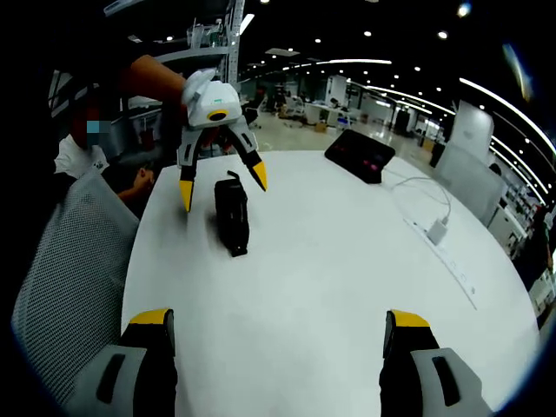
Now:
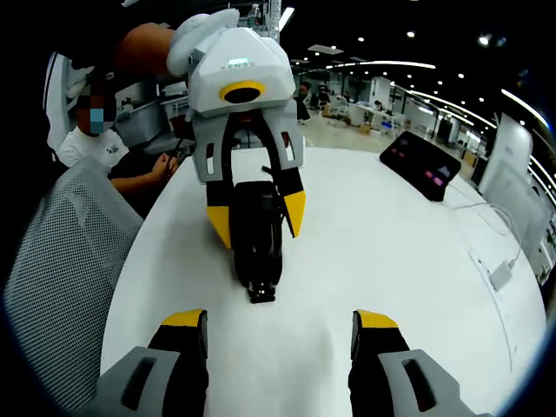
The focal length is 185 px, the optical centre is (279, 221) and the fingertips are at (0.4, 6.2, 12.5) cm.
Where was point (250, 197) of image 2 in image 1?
[223, 188]
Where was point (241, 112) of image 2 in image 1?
[213, 127]
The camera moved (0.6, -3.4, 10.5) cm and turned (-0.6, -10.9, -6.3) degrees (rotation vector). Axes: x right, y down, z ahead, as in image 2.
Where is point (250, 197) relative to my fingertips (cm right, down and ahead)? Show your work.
In image 1: (223, 188)
Lens distortion: too large to triangulate
Depth by eye ≈ 15.1 cm
Right of the camera = (x - centre x) · depth / focal length = (250 - 279) · 15.1 / 185 = -2.4 cm
Down from the camera = (y - centre y) · depth / focal length = (197 - 221) · 15.1 / 185 = -2.0 cm
From the fingertips = (right, down, depth) - fingertips = (-2.4, -2.0, 15.1) - (0.4, 6.2, 12.5) = (-2.8, -8.2, 2.6) cm
Between the fingers? no
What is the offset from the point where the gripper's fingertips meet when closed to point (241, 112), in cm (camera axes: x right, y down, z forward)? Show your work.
In image 1: (213, 127)
Lens distortion: too large to triangulate
Depth by eye ≈ 15.0 cm
Right of the camera ≈ -3.6 cm
Down from the camera ≈ -10.4 cm
From the fingertips = (right, down, depth) - fingertips = (-3.6, -10.4, 15.0) - (0.4, 6.2, 12.5) = (-4.0, -16.6, 2.5) cm
Between the fingers? no
